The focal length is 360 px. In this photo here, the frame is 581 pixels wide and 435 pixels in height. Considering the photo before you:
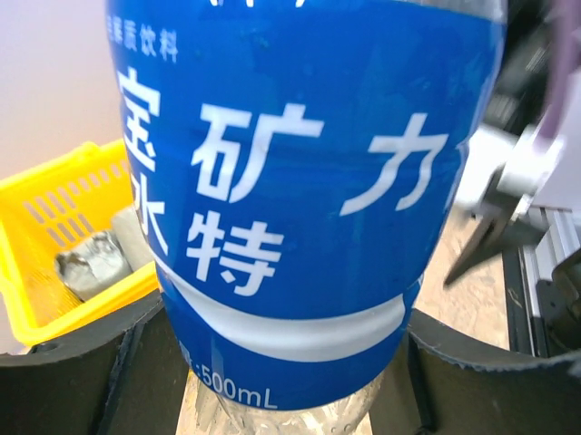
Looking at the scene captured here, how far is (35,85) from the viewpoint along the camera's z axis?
0.53m

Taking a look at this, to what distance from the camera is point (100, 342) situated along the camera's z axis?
0.248 feet

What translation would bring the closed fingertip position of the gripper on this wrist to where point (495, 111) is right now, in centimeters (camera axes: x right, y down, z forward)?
(14.2, -9.8, 8.8)

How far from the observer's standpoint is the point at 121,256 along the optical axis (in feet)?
1.66

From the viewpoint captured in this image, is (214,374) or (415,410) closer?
(415,410)

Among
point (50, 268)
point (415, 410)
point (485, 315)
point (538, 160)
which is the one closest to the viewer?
point (415, 410)

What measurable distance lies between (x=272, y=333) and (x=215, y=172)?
0.03 meters

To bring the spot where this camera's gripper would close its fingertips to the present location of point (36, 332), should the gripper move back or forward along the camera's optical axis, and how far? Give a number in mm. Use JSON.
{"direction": "forward", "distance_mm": 135}

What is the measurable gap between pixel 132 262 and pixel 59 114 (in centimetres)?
28.8

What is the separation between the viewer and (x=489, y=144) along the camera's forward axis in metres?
0.18

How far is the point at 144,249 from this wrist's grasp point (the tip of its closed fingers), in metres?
0.39

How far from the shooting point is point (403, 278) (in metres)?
0.07

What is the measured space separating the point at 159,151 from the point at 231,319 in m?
0.03

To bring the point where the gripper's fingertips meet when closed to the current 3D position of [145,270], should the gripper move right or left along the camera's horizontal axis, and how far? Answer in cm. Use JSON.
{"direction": "left", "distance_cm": 12.9}

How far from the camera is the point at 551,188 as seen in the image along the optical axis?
0.66m

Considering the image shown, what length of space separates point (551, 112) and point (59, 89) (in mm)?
664

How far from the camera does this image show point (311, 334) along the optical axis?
6.4 cm

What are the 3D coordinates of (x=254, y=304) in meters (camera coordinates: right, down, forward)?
(-0.007, 0.014, 0.061)

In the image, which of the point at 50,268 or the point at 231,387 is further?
the point at 50,268

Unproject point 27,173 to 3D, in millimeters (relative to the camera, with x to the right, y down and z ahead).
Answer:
(-374, -65, 486)

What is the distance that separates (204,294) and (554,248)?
0.71 metres

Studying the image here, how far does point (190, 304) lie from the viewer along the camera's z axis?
0.07 m

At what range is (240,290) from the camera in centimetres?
6.0

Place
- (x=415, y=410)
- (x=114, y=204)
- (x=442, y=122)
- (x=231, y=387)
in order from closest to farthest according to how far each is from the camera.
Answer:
(x=415, y=410) → (x=442, y=122) → (x=231, y=387) → (x=114, y=204)

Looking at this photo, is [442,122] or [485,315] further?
[485,315]

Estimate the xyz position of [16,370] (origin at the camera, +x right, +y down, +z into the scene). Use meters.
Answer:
(-0.025, 0.014, 0.032)

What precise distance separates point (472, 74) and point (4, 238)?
19.54 inches
